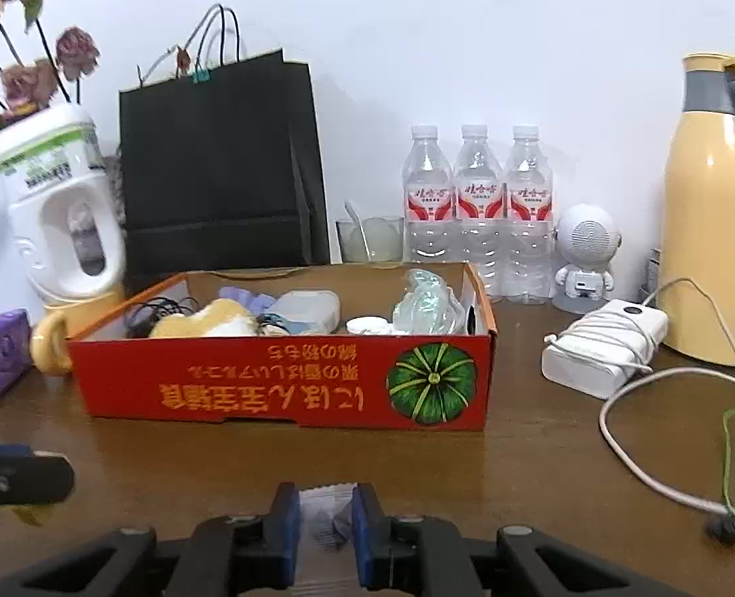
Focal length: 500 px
Q1. Give me the range from the camera to the point at (657, 139). Use mm.
A1. ~564 millimeters

Q2. Give me the range from the camera to the point at (19, 52). Use mm.
A2. ~674 millimeters

Q3. Give me the range from the camera to the point at (668, 257). Use mm.
A3. ~455 millimeters

Q4. Give me the range from the camera to the point at (439, 391). Use mm.
A4. ~317 millimeters

Q5. Give me the range from the camera to the point at (624, 203). Use mm.
A5. ~599 millimeters

Q6. Give me the range from the camera to the point at (404, 361). Use mm.
A6. ~313 millimeters

Q7. Report the point-to-point distance between the point at (297, 199) and the point at (404, 361). Use mm.
A7. ~310 millimeters

